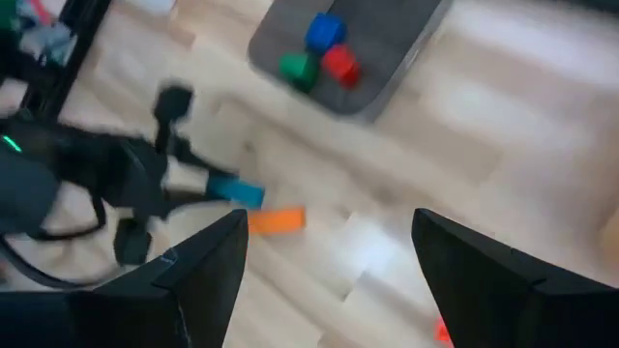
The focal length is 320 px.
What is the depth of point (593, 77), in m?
0.28
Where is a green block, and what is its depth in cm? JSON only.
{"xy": [300, 66], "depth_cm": 34.1}
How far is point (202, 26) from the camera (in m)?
0.44
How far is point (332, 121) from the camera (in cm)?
36.3
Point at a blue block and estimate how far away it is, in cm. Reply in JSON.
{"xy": [325, 34], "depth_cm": 34.6}
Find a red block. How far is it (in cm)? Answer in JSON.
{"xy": [338, 63], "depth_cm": 32.6}
